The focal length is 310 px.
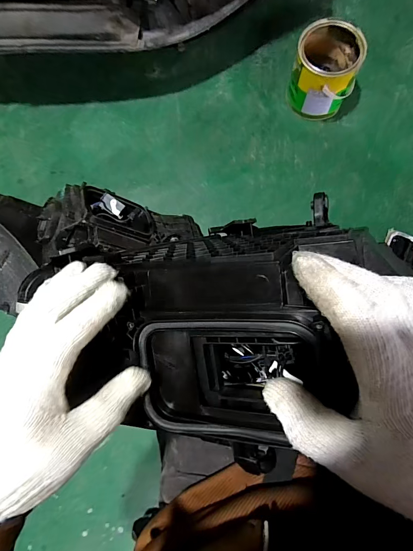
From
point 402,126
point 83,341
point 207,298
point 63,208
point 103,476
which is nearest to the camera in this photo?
point 83,341

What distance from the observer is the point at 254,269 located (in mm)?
225

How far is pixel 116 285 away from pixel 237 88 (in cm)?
85.4

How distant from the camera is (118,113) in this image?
902mm

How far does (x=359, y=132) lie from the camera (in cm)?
84.8

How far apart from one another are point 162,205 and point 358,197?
0.522 meters

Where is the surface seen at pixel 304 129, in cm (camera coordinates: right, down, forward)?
(26.9, -40.1, 85.1)

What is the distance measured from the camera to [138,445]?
2.410ft

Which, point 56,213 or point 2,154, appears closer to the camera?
point 56,213

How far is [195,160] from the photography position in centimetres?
86.3

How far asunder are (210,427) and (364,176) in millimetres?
809

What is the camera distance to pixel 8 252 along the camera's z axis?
622 mm

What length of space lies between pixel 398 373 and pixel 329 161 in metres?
0.796

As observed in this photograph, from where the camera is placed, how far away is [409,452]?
0.162m

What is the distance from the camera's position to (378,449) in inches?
6.69

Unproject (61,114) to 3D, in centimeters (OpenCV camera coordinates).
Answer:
(-42.9, -47.6, 91.5)

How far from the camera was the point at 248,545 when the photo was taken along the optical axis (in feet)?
0.827

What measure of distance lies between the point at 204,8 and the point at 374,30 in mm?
518

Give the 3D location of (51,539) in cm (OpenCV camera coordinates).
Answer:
(-35.9, 61.0, 71.5)

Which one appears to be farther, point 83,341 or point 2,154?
point 2,154

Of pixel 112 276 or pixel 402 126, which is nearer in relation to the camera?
pixel 112 276

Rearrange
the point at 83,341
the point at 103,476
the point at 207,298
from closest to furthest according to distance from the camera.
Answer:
the point at 83,341, the point at 207,298, the point at 103,476

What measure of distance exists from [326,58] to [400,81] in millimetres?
209
